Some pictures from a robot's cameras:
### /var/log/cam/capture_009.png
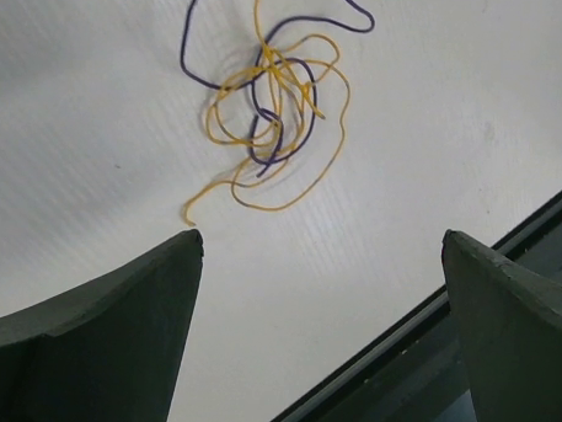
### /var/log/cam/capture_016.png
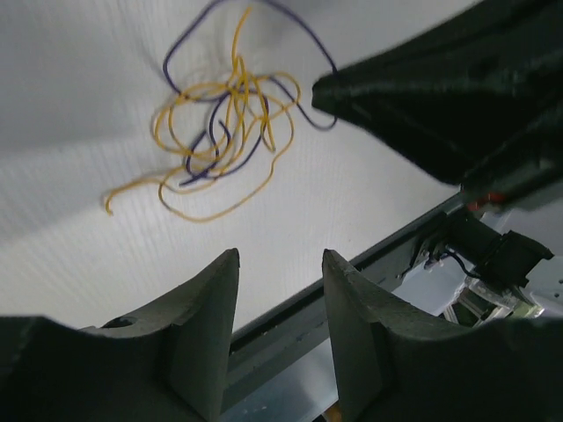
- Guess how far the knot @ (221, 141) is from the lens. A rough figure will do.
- Looking through the camera, the knot @ (221, 141) is about 0.20 meters away.
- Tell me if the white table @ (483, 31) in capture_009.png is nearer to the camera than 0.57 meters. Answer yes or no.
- yes
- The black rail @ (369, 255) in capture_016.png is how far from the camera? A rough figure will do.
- The photo places the black rail @ (369, 255) in capture_016.png at a depth of 0.44 meters.
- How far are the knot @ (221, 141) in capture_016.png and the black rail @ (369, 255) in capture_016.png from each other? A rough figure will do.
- The knot @ (221, 141) in capture_016.png and the black rail @ (369, 255) in capture_016.png are 0.29 meters apart.
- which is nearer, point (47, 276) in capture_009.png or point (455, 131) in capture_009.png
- Between point (47, 276) in capture_009.png and point (455, 131) in capture_009.png, the one more in the foreground is point (47, 276) in capture_009.png.
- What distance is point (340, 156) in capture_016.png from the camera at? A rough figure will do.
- The z-distance from the camera to point (340, 156) in capture_016.png is 0.28 meters.
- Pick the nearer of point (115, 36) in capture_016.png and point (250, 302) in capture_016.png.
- Weighing point (115, 36) in capture_016.png against point (250, 302) in capture_016.png for camera distance, the nearer is point (115, 36) in capture_016.png.
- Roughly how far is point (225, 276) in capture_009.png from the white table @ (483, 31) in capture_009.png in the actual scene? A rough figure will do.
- distance from point (225, 276) in capture_009.png to the white table @ (483, 31) in capture_009.png is roughly 0.22 meters
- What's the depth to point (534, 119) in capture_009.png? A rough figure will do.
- The estimated depth of point (534, 119) in capture_009.png from the camera is 0.36 meters.
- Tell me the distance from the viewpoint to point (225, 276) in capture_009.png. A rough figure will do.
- Point (225, 276) in capture_009.png has a depth from the camera of 0.29 meters.
